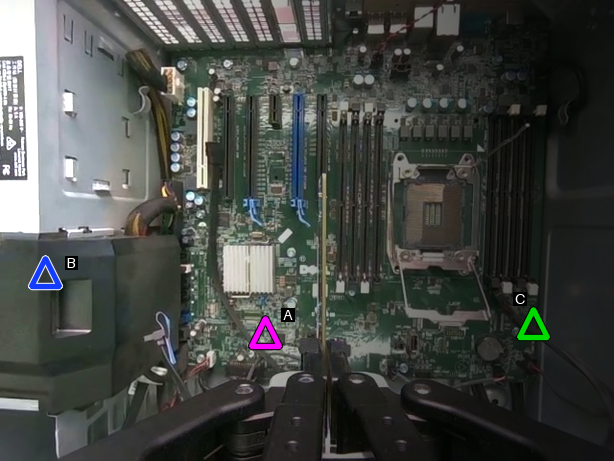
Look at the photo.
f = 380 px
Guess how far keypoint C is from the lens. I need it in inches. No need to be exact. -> Looks like 13 in.
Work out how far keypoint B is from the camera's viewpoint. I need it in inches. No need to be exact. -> Its depth is about 8 in.
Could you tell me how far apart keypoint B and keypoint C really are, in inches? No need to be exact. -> Roughly 14 in.
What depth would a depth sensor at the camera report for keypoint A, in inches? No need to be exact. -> It's 13 in away.
